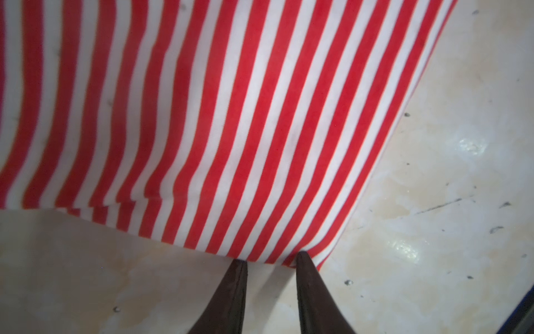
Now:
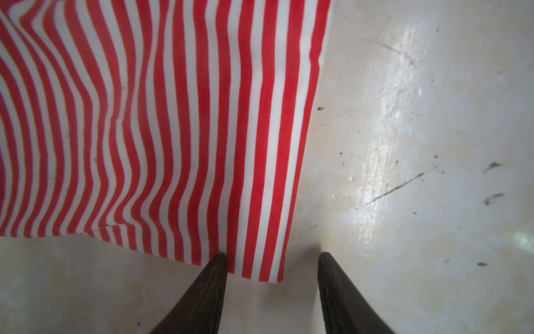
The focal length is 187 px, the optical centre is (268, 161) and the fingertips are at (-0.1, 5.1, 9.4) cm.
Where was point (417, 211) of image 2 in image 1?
[445, 229]
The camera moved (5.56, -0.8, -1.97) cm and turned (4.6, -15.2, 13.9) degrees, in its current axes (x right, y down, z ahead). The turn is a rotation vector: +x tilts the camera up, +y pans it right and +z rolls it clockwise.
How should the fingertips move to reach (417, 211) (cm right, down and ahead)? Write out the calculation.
In image 1: (445, 229)
Lens distortion: small
Without the rotation = (445, 229) rotated by (-4.6, 15.2, -13.9) degrees = (606, 206)
Disparity in x = 606 − 417 = 189 px
Pixels from centre = 606 − 268 = 338 px
Depth = (focal length × move right − pixels from centre × move ahead) ÷ disparity = (187 × 5.56 − 338 × (-1.97)) ÷ 189 = (1039.72 − (-665.86)) ÷ 189 = 1705.58 ÷ 189 = 9.0 cm
Right of the camera = (x − centre x) × depth ÷ focal length = (417 − 268) × 9.0 ÷ 187 = 7.2 cm
Down from the camera = (y − centre y) × depth ÷ focal length = (211 − 161) × 9.0 ÷ 187 = 2.4 cm
From the fingertips = (right, down, depth) − fingertips = (7.2, 2.4, 9.0) − (-0.1, 5.1, 9.4) = (7.3, -2.7, -0.4) cm
Between the fingers? no
